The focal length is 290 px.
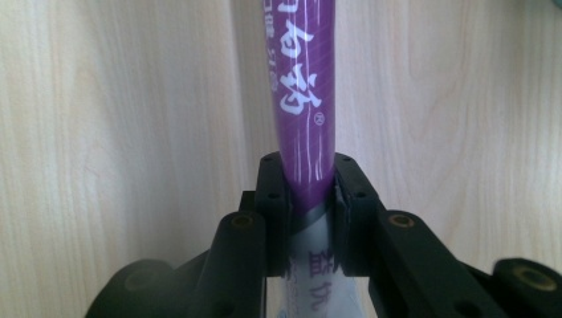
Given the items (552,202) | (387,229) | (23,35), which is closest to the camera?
(387,229)

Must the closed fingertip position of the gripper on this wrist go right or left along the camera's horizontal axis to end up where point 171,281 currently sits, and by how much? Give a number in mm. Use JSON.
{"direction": "left", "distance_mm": 31}

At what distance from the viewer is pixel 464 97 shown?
0.491 feet

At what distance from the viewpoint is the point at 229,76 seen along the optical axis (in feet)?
0.466

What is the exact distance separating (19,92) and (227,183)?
0.108 meters

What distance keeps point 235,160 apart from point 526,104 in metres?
0.157

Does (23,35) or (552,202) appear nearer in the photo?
(23,35)

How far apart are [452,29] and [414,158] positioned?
68 millimetres

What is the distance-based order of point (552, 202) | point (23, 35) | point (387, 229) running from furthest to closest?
point (552, 202) → point (23, 35) → point (387, 229)

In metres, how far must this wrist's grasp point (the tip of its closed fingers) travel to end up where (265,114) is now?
0.046

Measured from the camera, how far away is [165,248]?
150 mm

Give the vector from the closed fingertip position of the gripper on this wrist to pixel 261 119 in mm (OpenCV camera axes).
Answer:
(-18, -26, 33)

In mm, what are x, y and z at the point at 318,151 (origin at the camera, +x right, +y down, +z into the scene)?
(10, -2, 79)

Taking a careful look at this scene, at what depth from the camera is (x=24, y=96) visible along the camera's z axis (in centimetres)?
13.7

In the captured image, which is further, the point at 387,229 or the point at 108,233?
the point at 108,233

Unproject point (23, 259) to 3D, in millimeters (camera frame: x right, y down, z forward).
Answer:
(-132, 52, 147)

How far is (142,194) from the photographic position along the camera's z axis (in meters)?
0.146

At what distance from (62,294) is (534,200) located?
0.260 meters

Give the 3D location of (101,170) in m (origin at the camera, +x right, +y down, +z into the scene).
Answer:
(-0.090, 0.006, 0.143)

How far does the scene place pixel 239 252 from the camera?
0.199 feet

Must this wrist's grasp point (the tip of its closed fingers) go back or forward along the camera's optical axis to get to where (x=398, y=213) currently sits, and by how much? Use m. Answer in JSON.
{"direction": "back", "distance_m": 0.039}

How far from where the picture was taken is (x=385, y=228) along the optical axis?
6.8 centimetres

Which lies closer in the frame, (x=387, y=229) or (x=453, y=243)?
(x=387, y=229)

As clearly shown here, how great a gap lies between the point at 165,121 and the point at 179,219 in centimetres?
5.1

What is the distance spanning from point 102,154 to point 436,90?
0.566 feet

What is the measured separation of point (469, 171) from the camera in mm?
155

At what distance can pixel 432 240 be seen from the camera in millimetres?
64
